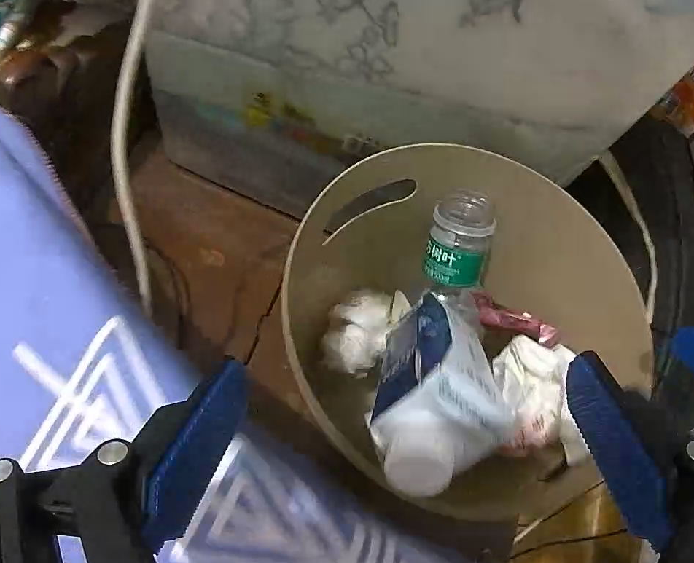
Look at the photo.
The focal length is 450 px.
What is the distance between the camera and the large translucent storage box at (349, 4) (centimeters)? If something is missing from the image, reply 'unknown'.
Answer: 22.4
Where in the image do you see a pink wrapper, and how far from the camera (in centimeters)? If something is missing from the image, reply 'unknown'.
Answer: (513, 320), 28.0 centimetres
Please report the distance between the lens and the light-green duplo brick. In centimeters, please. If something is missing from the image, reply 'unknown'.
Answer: unknown
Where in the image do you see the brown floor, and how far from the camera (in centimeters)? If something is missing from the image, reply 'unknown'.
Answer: (203, 222), 44.8 centimetres
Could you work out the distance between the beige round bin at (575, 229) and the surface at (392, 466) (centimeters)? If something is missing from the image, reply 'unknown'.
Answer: 19.5
